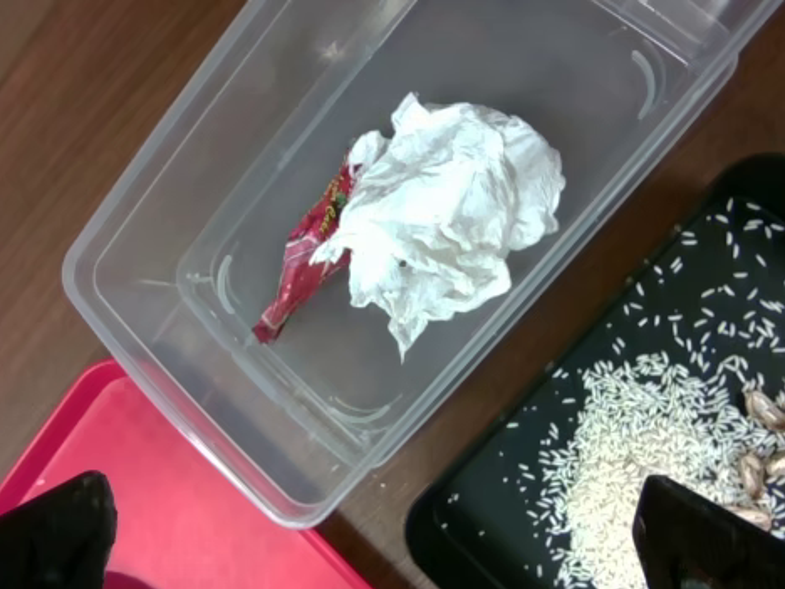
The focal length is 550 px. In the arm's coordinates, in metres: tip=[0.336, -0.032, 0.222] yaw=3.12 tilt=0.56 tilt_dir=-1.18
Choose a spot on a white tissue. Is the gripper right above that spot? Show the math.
White tissue: at (455, 193)
Going straight down, the gripper lands at: (472, 391)
Error right in the picture ~ -0.005 m
Error up in the picture ~ 0.108 m
Picture right, in the arm's axes = (cos(yaw), sin(yaw)) = (cos(3.12), sin(3.12)) = (-1.000, 0.022)
Picture up, in the arm's axes = (-sin(yaw), cos(yaw)) = (-0.022, -1.000)
Move = error right * picture right + error up * picture up = -0.005 * (-1.000, 0.022) + 0.108 * (-0.022, -1.000) = (0.003, -0.108) m
New position = tip + move = (0.336, -0.032) + (0.003, -0.108) = (0.339, -0.140) m
Length of the move = sqrt(0.003**2 + (-0.108)**2) = 0.108 m
Lined up (within 0.02 m)? 0.108 >= 0.02, so no
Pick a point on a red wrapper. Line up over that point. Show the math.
Red wrapper: at (306, 276)
Going straight down, the gripper lands at: (472, 391)
Error right in the picture ~ -0.097 m
Error up in the picture ~ 0.068 m
Picture right, in the arm's axes = (cos(yaw), sin(yaw)) = (cos(3.12), sin(3.12)) = (-1.000, 0.022)
Picture up, in the arm's axes = (-sin(yaw), cos(yaw)) = (-0.022, -1.000)
Move = error right * picture right + error up * picture up = -0.097 * (-1.000, 0.022) + 0.068 * (-0.022, -1.000) = (0.096, -0.070) m
New position = tip + move = (0.336, -0.032) + (0.096, -0.070) = (0.432, -0.102) m
Length of the move = sqrt(0.096**2 + (-0.070)**2) = 0.119 m
Lined up to begin with (within 0.02 m)? 0.119 >= 0.02, so no
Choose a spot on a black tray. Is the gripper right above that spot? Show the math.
Black tray: at (477, 551)
Going straight down, the gripper lands at: (472, 391)
Error right in the picture ~ 0.002 m
Error up in the picture ~ -0.091 m
Picture right, in the arm's axes = (cos(yaw), sin(yaw)) = (cos(3.12), sin(3.12)) = (-1.000, 0.022)
Picture up, in the arm's axes = (-sin(yaw), cos(yaw)) = (-0.022, -1.000)
Move = error right * picture right + error up * picture up = 0.002 * (-1.000, 0.022) + (-0.091) * (-0.022, -1.000) = (0.000, 0.091) m
New position = tip + move = (0.336, -0.032) + (0.000, 0.091) = (0.336, 0.059) m
Length of the move = sqrt(0.000**2 + 0.091**2) = 0.091 m
Lined up (within 0.02 m)? 0.091 >= 0.02, so no
